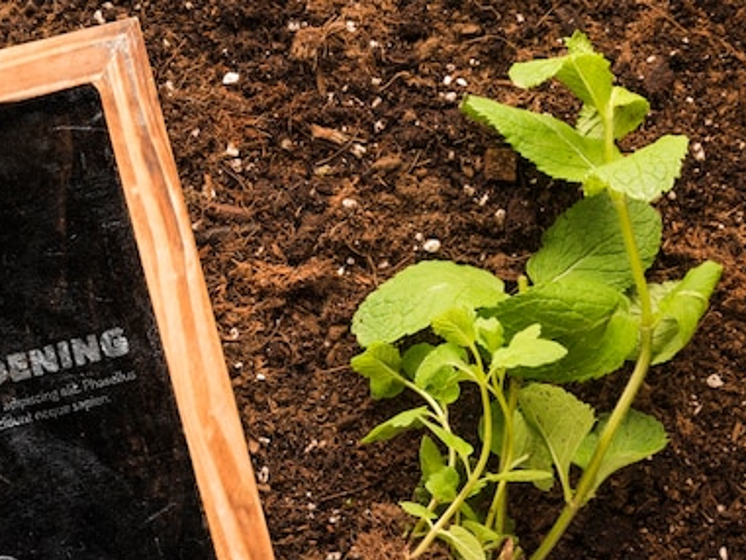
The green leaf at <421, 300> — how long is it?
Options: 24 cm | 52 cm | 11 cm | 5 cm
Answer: 5 cm
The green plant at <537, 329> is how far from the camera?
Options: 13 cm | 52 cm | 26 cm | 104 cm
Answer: 52 cm
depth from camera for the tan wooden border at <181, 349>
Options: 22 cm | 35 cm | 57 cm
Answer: 57 cm
